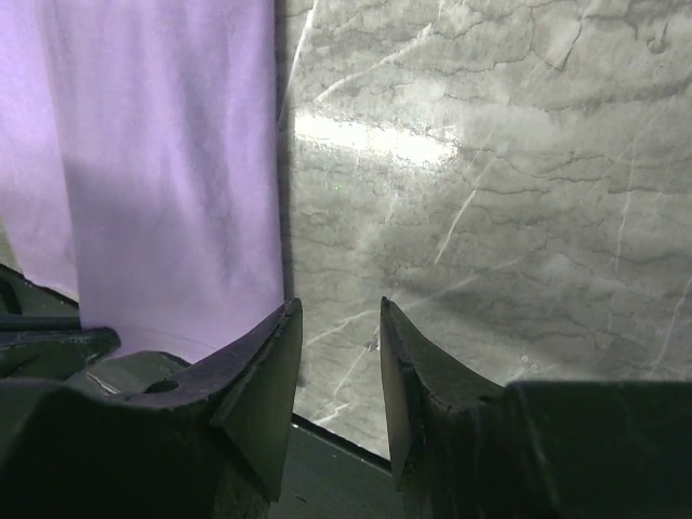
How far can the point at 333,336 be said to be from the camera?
19.6cm

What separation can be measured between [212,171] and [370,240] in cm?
7.6

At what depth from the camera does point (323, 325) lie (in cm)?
19.6

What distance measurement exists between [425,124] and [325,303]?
9.0cm

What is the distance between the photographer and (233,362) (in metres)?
0.09

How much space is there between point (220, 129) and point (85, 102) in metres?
0.09

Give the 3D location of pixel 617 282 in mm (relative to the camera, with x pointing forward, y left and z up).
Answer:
(127, -79, -8)

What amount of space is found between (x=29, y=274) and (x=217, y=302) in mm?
197

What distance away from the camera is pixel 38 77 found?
214mm

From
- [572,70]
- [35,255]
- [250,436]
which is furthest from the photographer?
[35,255]

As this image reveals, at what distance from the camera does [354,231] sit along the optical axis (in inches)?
6.51

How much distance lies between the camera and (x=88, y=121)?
20.9 centimetres

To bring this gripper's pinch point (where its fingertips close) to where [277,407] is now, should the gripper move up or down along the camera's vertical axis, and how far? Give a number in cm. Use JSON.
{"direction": "down", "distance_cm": 2.0}

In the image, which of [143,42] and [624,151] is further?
[143,42]

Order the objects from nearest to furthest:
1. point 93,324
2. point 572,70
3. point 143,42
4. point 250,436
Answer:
point 250,436 → point 572,70 → point 143,42 → point 93,324

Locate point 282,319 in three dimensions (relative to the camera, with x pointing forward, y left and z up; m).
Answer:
(0.123, 0.021, -0.018)

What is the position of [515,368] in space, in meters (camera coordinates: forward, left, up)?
(0.156, -0.059, -0.041)

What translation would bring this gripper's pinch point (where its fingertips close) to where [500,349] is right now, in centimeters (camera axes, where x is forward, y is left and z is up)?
(0.7, -5.9, -1.6)

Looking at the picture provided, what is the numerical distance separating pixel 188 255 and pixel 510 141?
0.16 meters

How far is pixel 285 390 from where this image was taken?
0.12 meters

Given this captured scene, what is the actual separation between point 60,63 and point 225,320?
147mm

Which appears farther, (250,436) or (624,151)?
(624,151)

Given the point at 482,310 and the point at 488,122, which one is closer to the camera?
the point at 488,122

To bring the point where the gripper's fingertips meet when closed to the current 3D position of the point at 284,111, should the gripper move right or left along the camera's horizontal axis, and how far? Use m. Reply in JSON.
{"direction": "left", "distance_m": 0.021}

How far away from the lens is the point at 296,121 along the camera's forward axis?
15.6 centimetres

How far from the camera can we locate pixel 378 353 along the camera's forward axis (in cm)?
18.7

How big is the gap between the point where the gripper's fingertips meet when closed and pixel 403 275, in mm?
30
